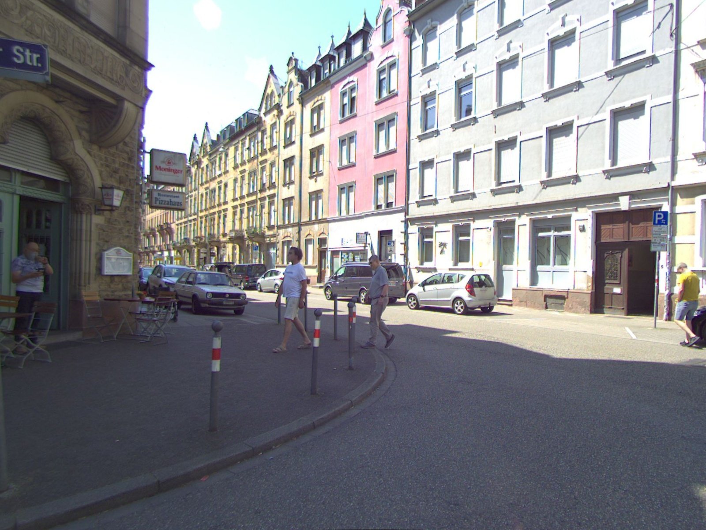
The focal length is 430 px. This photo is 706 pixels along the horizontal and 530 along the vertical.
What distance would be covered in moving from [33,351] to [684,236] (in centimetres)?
1726

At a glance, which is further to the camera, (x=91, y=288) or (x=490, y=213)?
(x=490, y=213)

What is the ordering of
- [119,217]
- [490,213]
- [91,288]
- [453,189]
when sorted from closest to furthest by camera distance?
1. [91,288]
2. [119,217]
3. [490,213]
4. [453,189]

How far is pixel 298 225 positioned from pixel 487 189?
19416 mm

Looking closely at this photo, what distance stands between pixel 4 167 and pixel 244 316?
668 cm

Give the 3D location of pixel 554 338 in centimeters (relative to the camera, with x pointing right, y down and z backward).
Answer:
(451, 158, -945)

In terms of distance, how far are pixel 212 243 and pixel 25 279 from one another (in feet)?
164

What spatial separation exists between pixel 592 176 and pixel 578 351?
10.9 meters

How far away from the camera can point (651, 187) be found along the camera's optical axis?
14.5m

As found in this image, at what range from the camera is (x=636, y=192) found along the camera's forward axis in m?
14.9

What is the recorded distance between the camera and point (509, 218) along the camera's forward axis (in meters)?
19.5

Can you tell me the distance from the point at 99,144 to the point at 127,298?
307 cm

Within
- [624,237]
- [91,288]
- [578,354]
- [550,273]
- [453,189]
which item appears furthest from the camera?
[453,189]

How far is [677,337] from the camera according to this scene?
9674mm

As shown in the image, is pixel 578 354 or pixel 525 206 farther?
pixel 525 206

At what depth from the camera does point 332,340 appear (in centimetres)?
882

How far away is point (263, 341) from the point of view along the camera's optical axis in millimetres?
8643

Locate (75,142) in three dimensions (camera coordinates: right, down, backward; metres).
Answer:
(-5.17, -2.19, -8.45)

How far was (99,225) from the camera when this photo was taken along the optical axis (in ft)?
29.7

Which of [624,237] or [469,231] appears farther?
[469,231]

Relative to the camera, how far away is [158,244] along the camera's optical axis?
7246 cm

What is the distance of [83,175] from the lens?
8.65 metres

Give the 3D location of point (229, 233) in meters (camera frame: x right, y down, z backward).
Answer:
(-13.20, -3.26, -47.45)
